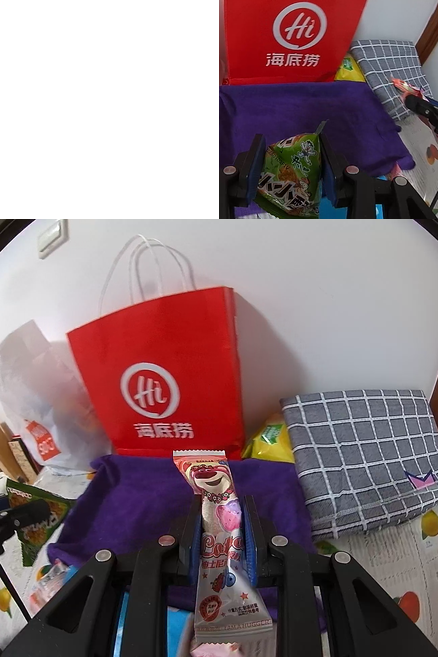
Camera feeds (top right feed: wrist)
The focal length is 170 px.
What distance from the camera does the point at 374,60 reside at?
0.429m

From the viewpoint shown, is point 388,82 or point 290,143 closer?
point 290,143

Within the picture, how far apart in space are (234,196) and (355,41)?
0.433m

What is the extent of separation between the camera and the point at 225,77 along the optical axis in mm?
282

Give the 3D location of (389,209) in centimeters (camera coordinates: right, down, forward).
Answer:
(3.2, 4.8, 6.6)

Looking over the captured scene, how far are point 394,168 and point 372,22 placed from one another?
0.375 meters

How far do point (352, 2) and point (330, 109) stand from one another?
0.210m

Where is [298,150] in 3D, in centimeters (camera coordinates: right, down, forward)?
(-1.8, 2.6, 10.1)

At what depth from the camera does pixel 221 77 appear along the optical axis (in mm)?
266

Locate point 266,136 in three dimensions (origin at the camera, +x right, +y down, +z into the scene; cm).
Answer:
(-10.0, 4.6, 25.7)

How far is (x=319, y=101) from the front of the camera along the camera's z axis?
347mm

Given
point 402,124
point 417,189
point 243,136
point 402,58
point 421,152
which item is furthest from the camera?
point 402,58

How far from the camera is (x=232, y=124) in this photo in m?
0.242

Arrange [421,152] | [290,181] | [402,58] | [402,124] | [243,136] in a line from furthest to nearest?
1. [402,58]
2. [402,124]
3. [421,152]
4. [243,136]
5. [290,181]

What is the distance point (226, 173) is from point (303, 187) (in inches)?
1.87

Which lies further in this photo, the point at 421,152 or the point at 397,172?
the point at 421,152

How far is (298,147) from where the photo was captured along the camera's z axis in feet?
0.334

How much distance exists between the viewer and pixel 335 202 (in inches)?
2.73

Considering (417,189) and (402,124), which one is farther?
(402,124)

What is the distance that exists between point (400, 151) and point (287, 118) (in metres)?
0.232

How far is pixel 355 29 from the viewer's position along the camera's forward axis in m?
0.279

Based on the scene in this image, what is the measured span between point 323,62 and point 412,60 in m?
0.407

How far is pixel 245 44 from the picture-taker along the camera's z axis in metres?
0.210
